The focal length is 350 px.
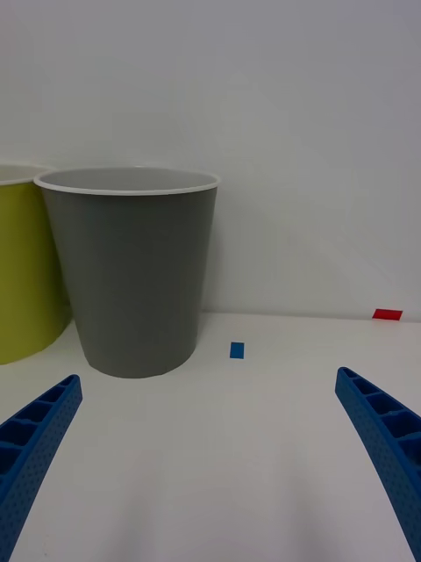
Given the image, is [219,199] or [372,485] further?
[219,199]

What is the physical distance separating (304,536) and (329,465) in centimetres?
7.2

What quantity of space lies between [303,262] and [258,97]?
24.0 cm

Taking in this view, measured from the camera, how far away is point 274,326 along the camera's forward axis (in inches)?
21.21

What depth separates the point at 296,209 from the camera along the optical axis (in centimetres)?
49.4

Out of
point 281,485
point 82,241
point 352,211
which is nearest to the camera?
point 281,485

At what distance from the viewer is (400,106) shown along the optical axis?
1.395ft

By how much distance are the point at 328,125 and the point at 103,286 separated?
13.61 inches

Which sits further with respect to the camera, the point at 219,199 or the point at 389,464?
the point at 219,199

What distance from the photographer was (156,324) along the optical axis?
1.275ft

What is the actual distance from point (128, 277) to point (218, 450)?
0.624ft

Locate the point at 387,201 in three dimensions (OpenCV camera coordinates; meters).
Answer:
(0.252, -0.115, 0.478)

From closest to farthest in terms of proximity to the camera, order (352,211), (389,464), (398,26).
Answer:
(389,464) < (398,26) < (352,211)

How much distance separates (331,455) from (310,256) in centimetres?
28.8

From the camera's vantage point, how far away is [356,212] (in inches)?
19.25

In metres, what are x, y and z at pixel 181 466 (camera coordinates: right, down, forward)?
(-0.023, 0.167, 0.312)

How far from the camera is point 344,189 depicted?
0.476 m

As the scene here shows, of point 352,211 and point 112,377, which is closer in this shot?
point 112,377

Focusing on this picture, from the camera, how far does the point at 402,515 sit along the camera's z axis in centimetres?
8.9

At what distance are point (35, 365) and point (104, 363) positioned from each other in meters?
0.099

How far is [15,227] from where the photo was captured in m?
0.379

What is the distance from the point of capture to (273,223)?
0.506 meters

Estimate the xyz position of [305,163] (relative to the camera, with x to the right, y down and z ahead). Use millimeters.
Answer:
(134, -162, 465)
